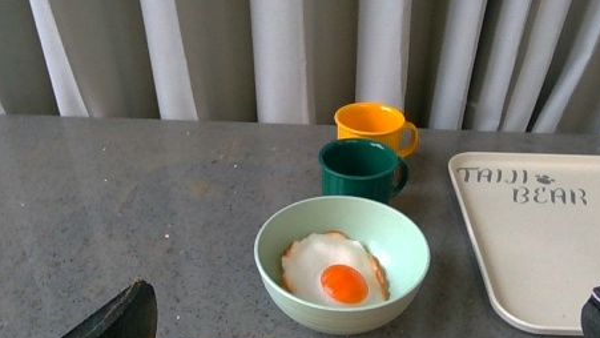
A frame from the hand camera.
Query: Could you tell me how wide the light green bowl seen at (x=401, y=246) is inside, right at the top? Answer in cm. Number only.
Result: 12.4
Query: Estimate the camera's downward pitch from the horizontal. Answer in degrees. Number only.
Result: 30
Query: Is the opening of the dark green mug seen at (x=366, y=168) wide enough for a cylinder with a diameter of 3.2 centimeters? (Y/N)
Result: Y.
